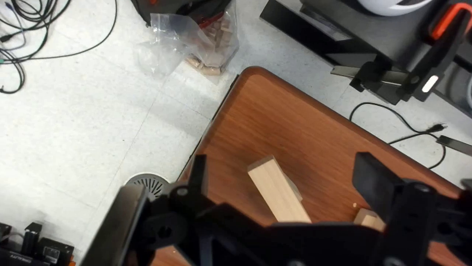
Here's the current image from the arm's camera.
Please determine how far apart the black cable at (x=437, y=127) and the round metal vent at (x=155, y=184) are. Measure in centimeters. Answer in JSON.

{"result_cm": 122}

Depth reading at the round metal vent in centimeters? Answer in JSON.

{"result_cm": 121}

